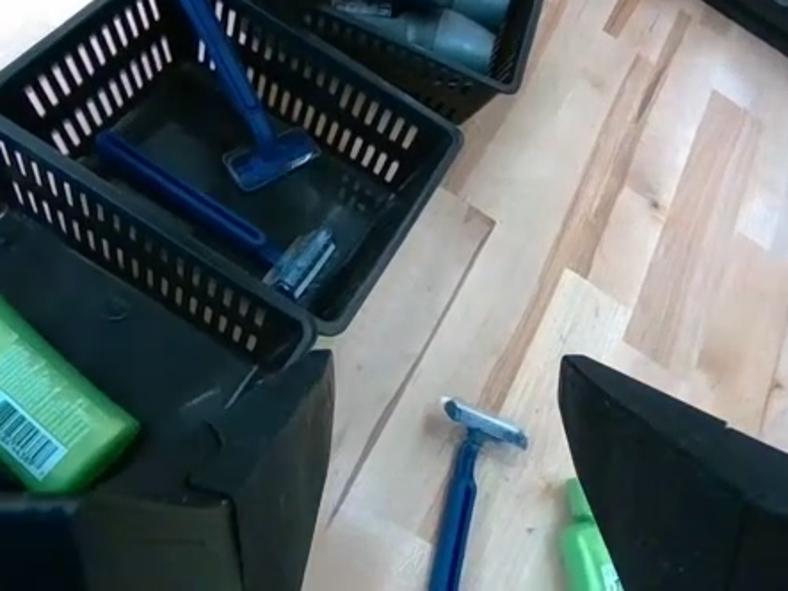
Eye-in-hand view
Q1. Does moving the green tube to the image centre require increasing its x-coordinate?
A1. yes

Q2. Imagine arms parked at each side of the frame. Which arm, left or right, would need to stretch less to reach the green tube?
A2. left

